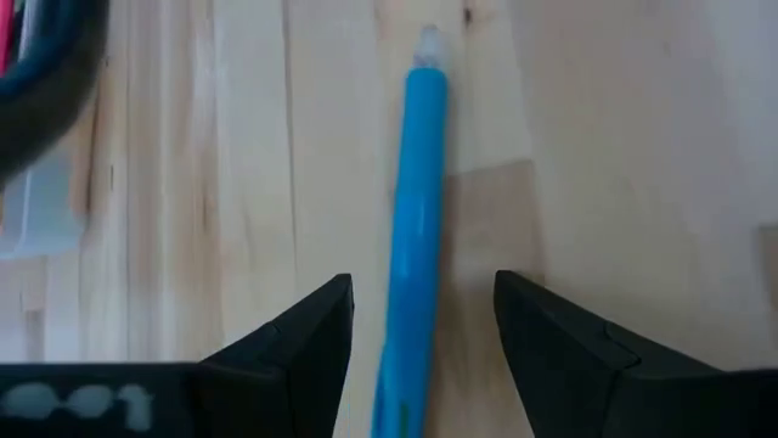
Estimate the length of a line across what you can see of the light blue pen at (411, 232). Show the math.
Real span ≈ 1.4 cm
Edges: (392, 230), (439, 235)
Span in the image = √((439 - 392)² + (235 - 230)²) = 47 px
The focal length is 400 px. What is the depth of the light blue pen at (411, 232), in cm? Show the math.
Distance from the camera = focal length · real span / span in the image = 400 · 1.4 / 47 = 11.9 cm
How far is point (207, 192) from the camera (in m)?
0.18
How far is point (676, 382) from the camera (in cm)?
4.8
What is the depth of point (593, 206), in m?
0.10
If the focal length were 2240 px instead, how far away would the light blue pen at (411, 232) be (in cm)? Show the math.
Distance from the camera = focal length · real span / span in the image = 2240 · 1.4 / 47 = 66.7 cm
